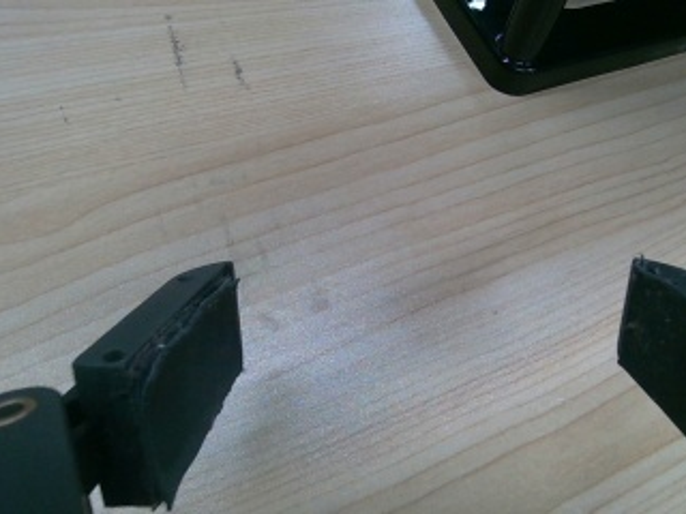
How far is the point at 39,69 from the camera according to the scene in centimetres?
18.4

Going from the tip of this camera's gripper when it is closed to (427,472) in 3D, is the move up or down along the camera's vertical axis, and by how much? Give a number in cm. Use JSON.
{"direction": "down", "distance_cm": 5.2}

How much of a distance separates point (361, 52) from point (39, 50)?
0.406 feet

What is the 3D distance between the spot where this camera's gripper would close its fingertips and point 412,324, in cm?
3.5

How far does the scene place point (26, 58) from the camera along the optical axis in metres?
0.18

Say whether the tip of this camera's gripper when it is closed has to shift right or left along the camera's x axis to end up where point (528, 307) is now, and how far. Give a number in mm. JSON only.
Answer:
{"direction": "right", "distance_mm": 42}

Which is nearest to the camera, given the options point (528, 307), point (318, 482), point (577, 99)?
point (318, 482)

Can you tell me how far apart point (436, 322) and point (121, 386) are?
10.1cm

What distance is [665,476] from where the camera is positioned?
0.415 ft

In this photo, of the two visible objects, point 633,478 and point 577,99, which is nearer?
point 633,478

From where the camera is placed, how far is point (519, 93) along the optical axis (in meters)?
0.18

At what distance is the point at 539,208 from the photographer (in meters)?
0.16

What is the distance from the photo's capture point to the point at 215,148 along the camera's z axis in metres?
0.17

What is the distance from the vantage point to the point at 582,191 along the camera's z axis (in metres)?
0.17

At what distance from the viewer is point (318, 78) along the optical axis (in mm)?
187

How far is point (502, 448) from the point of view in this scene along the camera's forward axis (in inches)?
5.10

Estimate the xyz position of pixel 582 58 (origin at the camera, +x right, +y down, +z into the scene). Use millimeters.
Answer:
(98, -82, 183)

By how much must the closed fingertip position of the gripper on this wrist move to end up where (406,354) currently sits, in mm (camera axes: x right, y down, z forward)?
(0, 22, 29)

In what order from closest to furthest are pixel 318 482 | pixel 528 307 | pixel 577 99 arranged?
pixel 318 482
pixel 528 307
pixel 577 99

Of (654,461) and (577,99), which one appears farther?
(577,99)

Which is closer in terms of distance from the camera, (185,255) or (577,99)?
(185,255)

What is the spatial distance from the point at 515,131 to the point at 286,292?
0.11m

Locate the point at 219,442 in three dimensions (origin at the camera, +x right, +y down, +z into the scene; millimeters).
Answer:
(-33, 51, 130)

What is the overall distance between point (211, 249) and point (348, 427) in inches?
2.78

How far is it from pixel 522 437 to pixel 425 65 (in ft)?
0.48

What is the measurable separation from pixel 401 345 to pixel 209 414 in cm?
7.1

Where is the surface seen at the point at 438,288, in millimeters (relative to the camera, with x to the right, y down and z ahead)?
(31, 10, 150)
